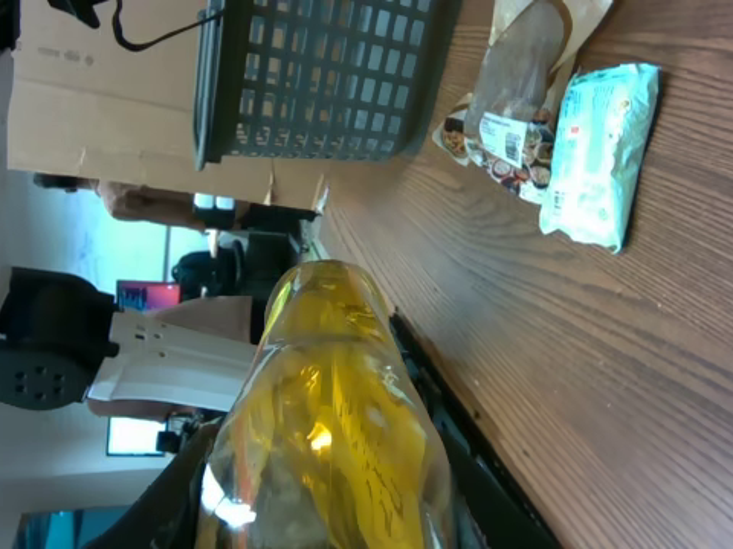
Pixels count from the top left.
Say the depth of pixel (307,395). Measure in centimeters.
8.9 centimetres

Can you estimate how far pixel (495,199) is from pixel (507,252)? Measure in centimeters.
6.0 centimetres

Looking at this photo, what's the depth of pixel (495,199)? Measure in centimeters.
50.5 centimetres

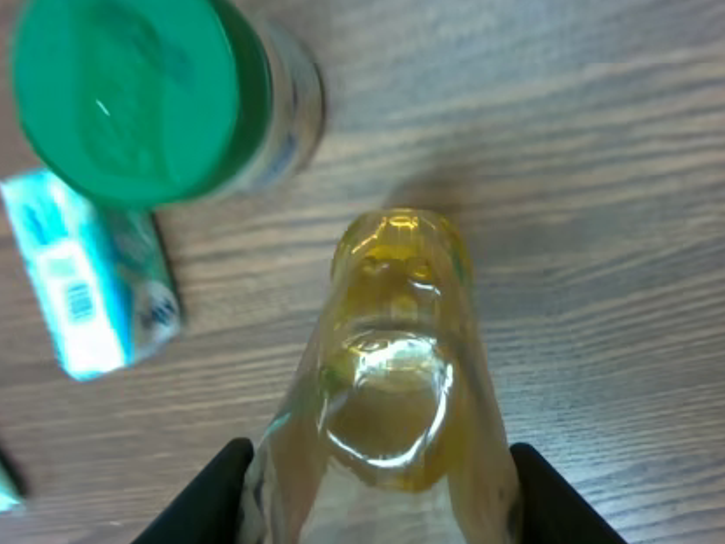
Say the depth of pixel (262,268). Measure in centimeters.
24.5 centimetres

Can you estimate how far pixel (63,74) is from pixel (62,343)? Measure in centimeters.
10.0 centimetres

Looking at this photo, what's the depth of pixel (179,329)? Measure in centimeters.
25.9 centimetres

